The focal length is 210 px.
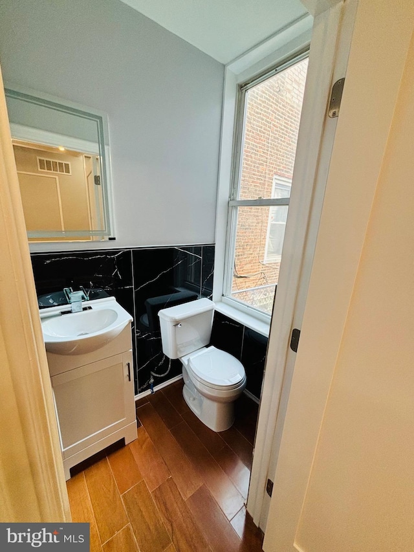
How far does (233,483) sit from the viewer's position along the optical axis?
48.2 inches

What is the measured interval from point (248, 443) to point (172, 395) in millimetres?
695

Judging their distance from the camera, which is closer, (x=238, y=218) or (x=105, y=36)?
(x=105, y=36)

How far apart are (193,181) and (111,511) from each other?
2.06 metres

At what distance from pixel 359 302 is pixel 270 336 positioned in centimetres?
39

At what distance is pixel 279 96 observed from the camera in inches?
65.8

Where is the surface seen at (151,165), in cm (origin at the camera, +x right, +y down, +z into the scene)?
(-38, -75, 146)

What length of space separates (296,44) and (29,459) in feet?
7.59

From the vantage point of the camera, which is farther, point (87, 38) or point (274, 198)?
point (274, 198)

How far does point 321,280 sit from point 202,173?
1.46 m

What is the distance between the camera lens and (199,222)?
1790 mm

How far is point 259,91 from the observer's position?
1725mm

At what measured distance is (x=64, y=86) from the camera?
3.68 feet

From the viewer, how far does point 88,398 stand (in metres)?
1.18

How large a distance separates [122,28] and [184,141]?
24.7 inches

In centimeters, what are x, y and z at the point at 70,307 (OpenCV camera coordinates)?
(-82, 19, 128)

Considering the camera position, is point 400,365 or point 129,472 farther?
point 129,472

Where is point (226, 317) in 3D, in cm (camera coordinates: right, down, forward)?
(17, 37, 189)

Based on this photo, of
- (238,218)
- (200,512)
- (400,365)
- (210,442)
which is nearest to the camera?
(400,365)

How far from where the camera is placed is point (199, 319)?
1.74 metres

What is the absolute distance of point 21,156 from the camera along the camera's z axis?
1.07 metres

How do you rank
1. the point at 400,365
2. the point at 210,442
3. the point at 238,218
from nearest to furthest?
the point at 400,365 < the point at 210,442 < the point at 238,218

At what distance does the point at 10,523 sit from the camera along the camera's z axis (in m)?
0.53
